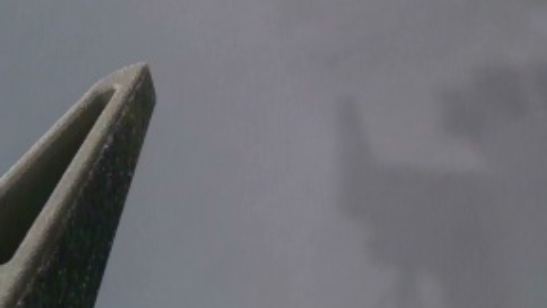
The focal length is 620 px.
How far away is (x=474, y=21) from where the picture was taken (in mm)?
270

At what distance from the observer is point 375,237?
305 mm

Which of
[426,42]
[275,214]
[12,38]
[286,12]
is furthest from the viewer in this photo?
[12,38]

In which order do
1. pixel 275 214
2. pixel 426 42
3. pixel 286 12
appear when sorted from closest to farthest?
pixel 426 42
pixel 286 12
pixel 275 214

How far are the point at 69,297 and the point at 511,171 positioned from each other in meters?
0.232

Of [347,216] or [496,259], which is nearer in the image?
[496,259]

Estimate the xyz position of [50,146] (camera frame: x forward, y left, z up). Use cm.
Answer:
(10.1, 3.5, 0.1)

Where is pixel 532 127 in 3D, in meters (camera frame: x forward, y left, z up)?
(0.269, -0.119, 0.012)

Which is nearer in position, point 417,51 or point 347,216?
point 417,51

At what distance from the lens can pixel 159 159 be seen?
0.339 metres

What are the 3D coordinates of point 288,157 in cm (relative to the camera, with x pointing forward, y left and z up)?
(31.3, -0.9, -0.2)

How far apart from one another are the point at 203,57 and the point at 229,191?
71mm

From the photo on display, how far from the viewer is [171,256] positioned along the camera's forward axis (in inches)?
13.62

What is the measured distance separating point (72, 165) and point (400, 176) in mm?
218

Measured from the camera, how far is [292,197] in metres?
0.316

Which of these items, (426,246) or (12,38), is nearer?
(426,246)

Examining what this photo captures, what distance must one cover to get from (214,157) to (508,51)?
0.514 feet

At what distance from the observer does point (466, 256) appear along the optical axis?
290mm

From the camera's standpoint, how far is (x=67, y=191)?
9.2 centimetres

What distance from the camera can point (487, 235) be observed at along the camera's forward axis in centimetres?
28.5

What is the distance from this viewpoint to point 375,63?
289mm

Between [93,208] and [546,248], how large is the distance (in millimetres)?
238

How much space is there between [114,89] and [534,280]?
235 mm
